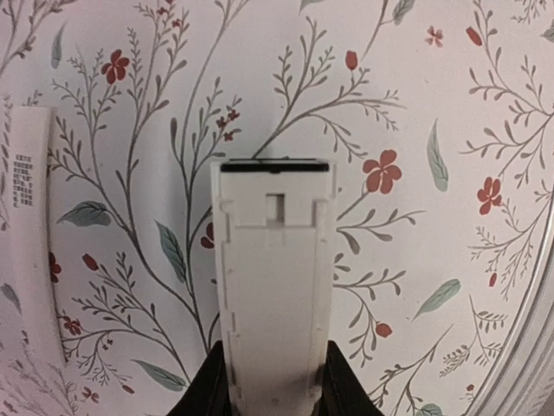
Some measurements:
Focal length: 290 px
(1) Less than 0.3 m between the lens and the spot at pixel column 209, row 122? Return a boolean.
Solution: True
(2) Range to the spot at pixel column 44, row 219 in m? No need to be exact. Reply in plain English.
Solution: From where the picture was taken, the spot at pixel column 44, row 219 is about 0.12 m away.
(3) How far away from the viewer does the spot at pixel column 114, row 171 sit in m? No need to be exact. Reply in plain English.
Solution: The spot at pixel column 114, row 171 has a depth from the camera of 0.11 m.
